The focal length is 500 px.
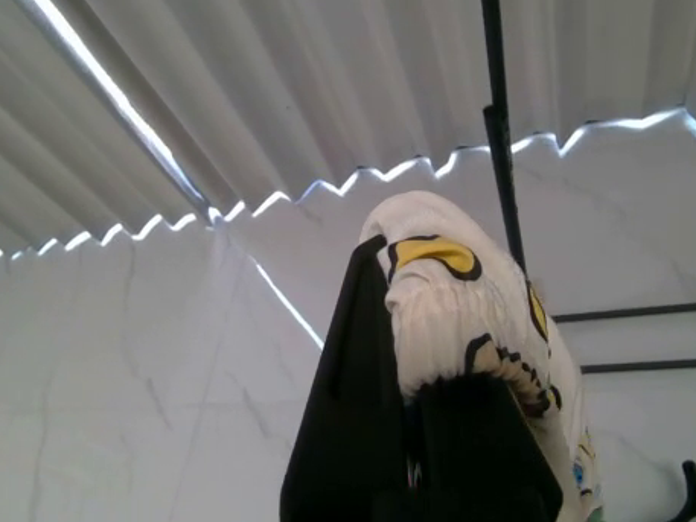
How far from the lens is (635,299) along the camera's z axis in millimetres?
1232

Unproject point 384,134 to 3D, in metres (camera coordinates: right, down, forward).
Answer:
(0.125, -0.431, 1.692)

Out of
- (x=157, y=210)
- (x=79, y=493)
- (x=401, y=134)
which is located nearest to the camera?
(x=79, y=493)

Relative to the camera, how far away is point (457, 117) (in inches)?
64.71

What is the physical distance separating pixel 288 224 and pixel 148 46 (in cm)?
72.8

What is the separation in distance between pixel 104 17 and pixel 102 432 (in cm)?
122.3

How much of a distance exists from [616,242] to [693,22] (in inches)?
23.99

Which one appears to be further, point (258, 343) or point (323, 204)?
point (323, 204)

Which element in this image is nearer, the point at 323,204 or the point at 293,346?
the point at 293,346

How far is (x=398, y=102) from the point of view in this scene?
157.5 centimetres

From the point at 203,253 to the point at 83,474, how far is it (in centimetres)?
82.6

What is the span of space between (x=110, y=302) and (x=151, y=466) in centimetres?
74.8

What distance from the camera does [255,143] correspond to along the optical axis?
1.69m

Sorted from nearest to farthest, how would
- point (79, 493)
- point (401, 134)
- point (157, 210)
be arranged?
1. point (79, 493)
2. point (401, 134)
3. point (157, 210)

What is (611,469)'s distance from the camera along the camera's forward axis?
102.4cm

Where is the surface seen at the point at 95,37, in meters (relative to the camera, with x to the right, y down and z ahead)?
(-0.722, -0.640, 1.404)

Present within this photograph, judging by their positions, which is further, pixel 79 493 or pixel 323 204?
pixel 323 204

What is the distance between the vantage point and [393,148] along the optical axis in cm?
174.0

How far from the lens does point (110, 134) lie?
1716 mm

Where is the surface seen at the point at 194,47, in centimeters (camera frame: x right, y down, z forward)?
(-44.3, -61.4, 142.0)

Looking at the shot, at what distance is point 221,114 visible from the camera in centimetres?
161.4

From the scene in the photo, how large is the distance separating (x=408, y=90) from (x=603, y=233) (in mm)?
697

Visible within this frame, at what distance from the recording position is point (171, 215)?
2053mm
